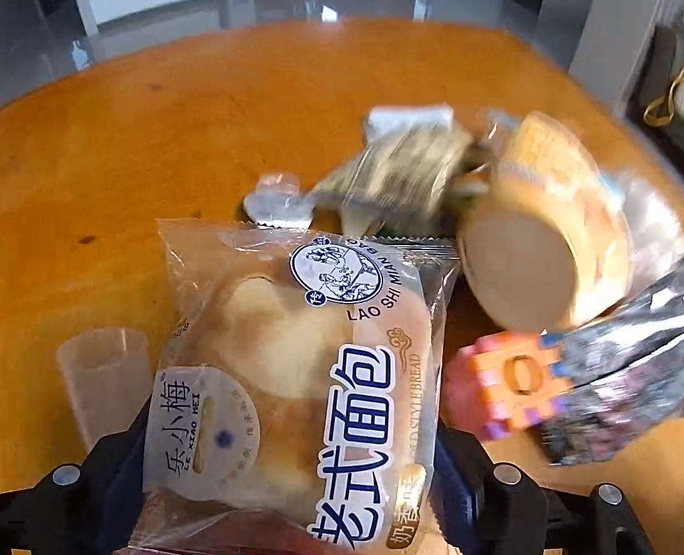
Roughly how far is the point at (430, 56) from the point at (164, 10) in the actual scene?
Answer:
around 91.3 inches
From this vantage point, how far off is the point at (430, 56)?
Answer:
around 15.6 inches
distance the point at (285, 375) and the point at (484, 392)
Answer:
around 3.2 inches
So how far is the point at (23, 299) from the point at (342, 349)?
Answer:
around 8.3 inches
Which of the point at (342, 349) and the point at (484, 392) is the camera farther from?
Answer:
the point at (484, 392)
